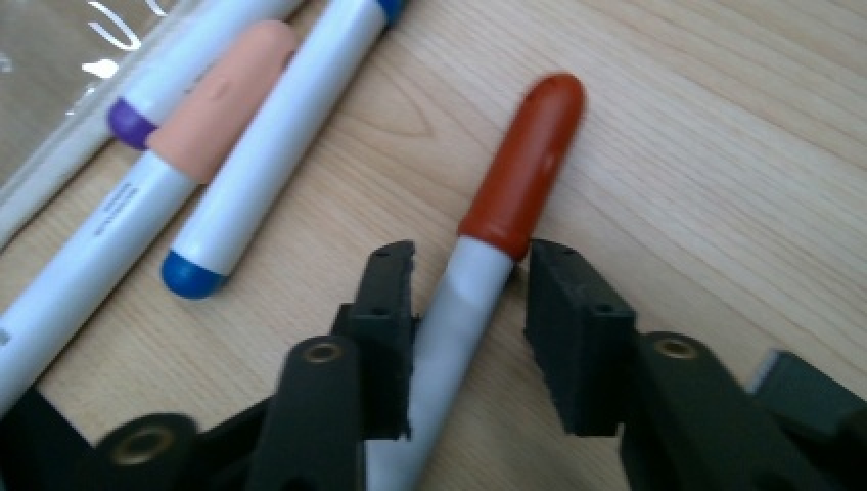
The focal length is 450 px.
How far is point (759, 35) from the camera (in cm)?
11.9
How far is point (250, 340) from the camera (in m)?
0.116
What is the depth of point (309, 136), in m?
0.114
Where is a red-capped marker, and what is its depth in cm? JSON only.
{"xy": [518, 174], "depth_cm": 10.7}
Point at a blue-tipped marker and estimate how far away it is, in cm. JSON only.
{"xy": [277, 144], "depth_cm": 11.0}
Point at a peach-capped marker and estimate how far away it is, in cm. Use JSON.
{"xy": [219, 101], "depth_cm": 11.2}
